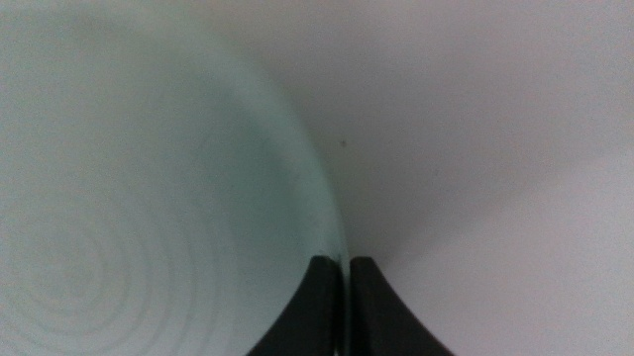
farther from camera: the spot at pixel <57, 202> or the spot at pixel <332, 337>?
Answer: spot at pixel <57, 202>
Estimate depth: the spot at pixel <103, 18>. Report lengths in cm. Just the number.
Answer: 12.6
I'm wondering how far the spot at pixel <184, 74> is from the spot at pixel <332, 337>. Report lengths in cm. Just the number.
Answer: 8.0
Depth to the spot at pixel <226, 137>, please. Report lengths in cm. Just the number.
Answer: 12.6
What's the length of the vector from the spot at pixel <399, 205> to the spot at pixel <313, 247>? Report lengths in cm. Just the number.
Answer: 2.7
How far is the spot at pixel <313, 247> from me, looking through this camera? Report lengths in cm. Just the number.
Answer: 12.8
Give the depth of the spot at pixel <399, 205> relative to the camera. Report lengths in cm. Just the number.
Answer: 12.7
